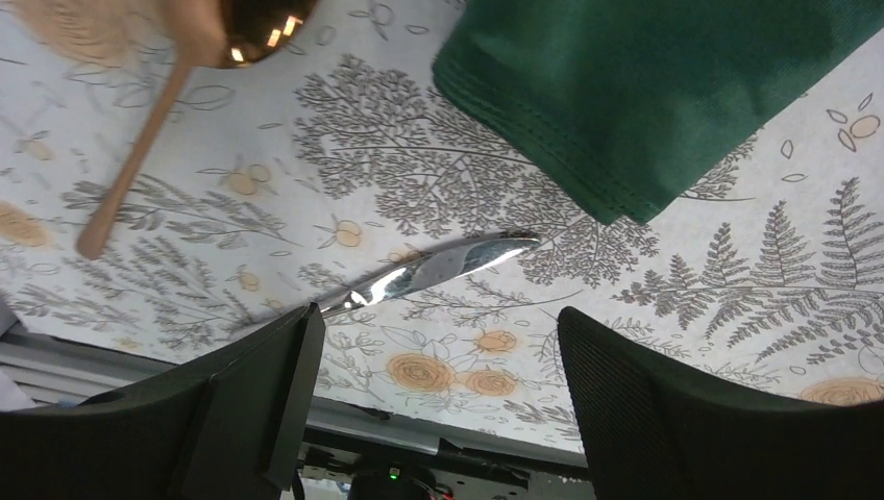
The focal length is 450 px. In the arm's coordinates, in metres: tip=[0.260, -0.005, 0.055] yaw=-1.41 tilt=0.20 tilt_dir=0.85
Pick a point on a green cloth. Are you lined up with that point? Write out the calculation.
Green cloth: at (624, 88)
Going straight down, the gripper lands at: (453, 228)
Error right in the picture ≈ 0.047 m
Error up in the picture ≈ 0.068 m
Picture right, in the arm's axes = (cos(yaw), sin(yaw)) = (cos(-1.41), sin(-1.41)) = (0.160, -0.987)
Picture up, in the arm's axes = (-sin(yaw), cos(yaw)) = (0.987, 0.160)
Move = error right × picture right + error up × picture up = 0.047 × (0.160, -0.987) + 0.068 × (0.987, 0.160) = (0.075, -0.036) m
Target = tip + move = (0.260, -0.005) + (0.075, -0.036) = (0.335, -0.041) m
Distance to move = √(0.075² + (-0.036)²) = 0.083 m
Lined up (within 0.02 m)? 0.083 ≥ 0.02, so no
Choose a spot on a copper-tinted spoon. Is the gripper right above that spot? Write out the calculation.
Copper-tinted spoon: at (225, 31)
Going straight down, the gripper lands at: (453, 228)
Error right in the picture ≈ -0.066 m
Error up in the picture ≈ 0.076 m
Picture right, in the arm's axes = (cos(yaw), sin(yaw)) = (cos(-1.41), sin(-1.41)) = (0.160, -0.987)
Picture up, in the arm's axes = (-sin(yaw), cos(yaw)) = (0.987, 0.160)
Move = error right × picture right + error up × picture up = -0.066 × (0.160, -0.987) + 0.076 × (0.987, 0.160) = (0.064, 0.077) m
Target = tip + move = (0.260, -0.005) + (0.064, 0.077) = (0.324, 0.072) m
Distance to move = √(0.064² + 0.077²) = 0.100 m
Lined up (within 0.02 m)? 0.100 ≥ 0.02, so no
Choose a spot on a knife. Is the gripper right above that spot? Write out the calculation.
Knife: at (473, 255)
Going straight down, the gripper lands at: (453, 228)
Error right in the picture ≈ 0.009 m
Error up in the picture ≈ -0.013 m
Picture right, in the arm's axes = (cos(yaw), sin(yaw)) = (cos(-1.41), sin(-1.41)) = (0.160, -0.987)
Picture up, in the arm's axes = (-sin(yaw), cos(yaw)) = (0.987, 0.160)
Move = error right × picture right + error up × picture up = 0.009 × (0.160, -0.987) + (-0.013) × (0.987, 0.160) = (-0.011, -0.011) m
Target = tip + move = (0.260, -0.005) + (-0.011, -0.011) = (0.249, -0.016) m
Distance to move = √((-0.011)² + (-0.011)²) = 0.016 m
Lined up (within 0.02 m)? 0.016 < 0.02, so yes
